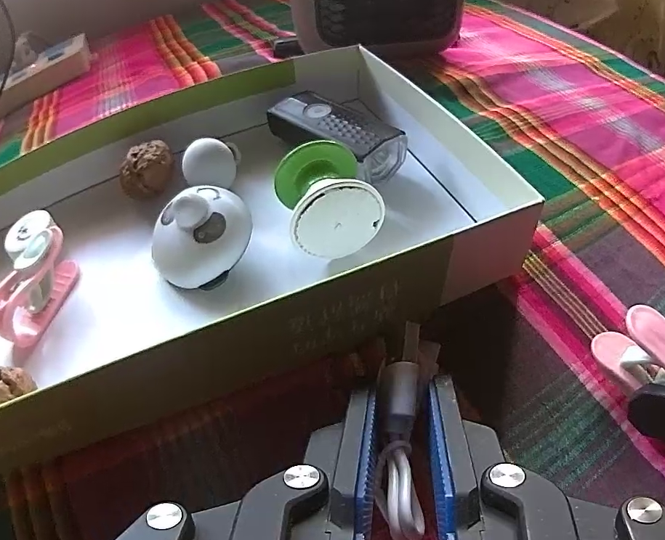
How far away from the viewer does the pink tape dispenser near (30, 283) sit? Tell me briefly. Its depth is about 14.6 cm.
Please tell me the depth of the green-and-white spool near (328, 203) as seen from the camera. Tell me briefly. Close to 14.5 cm.
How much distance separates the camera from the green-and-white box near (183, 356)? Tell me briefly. About 11.0 cm.
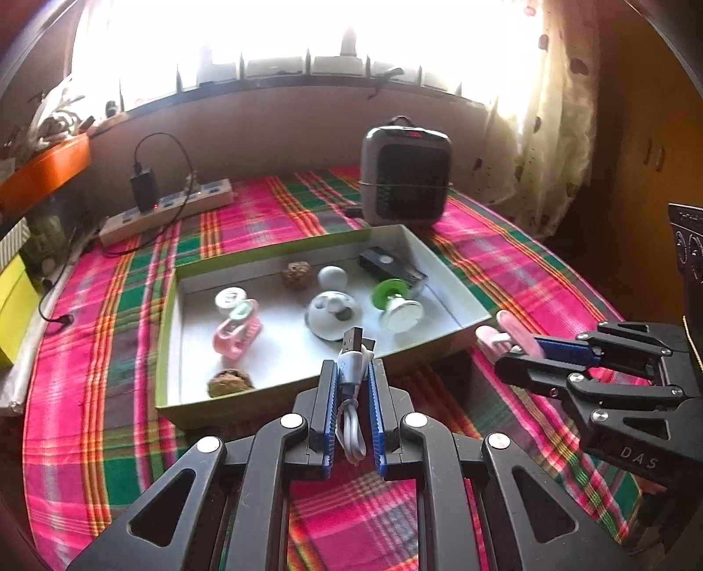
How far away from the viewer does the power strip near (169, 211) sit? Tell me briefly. Its depth is about 34.7 cm.
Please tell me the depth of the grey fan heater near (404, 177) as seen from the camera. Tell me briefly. Close to 30.0 cm.
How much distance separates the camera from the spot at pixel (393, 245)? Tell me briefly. About 29.7 cm.
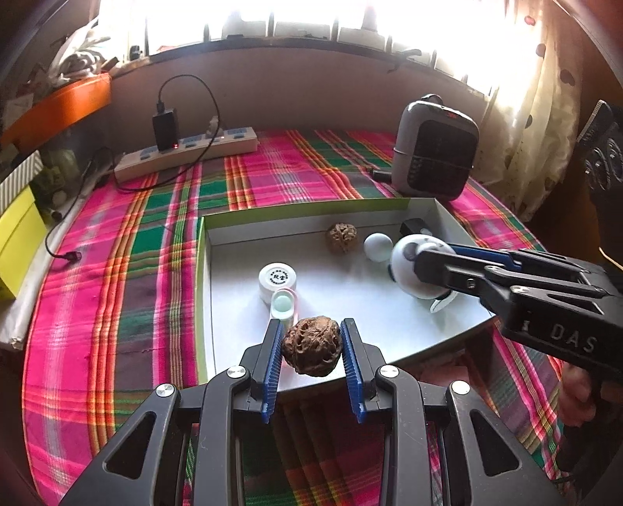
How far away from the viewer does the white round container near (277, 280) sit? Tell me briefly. Its depth is about 16.5 cm.
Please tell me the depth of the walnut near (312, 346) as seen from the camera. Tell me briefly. Close to 9.8 cm.
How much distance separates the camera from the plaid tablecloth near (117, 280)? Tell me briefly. About 17.1 cm.
